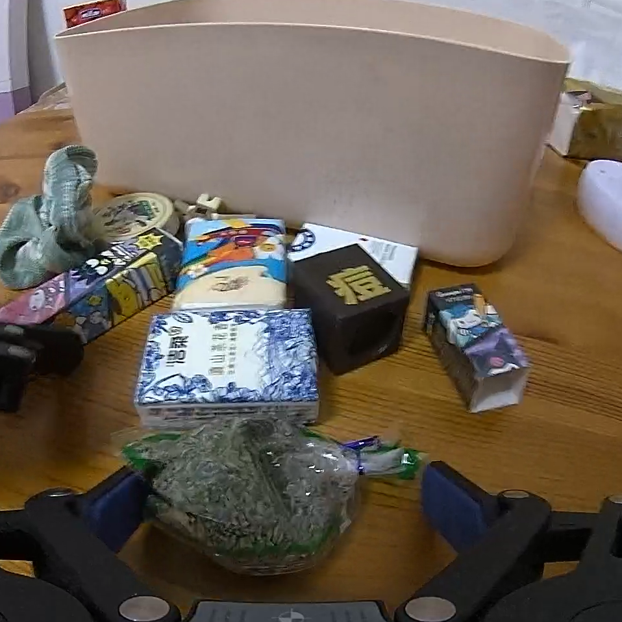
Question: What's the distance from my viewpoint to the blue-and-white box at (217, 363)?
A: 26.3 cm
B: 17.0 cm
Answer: B

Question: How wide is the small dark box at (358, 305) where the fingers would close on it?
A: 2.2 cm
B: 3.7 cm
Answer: B

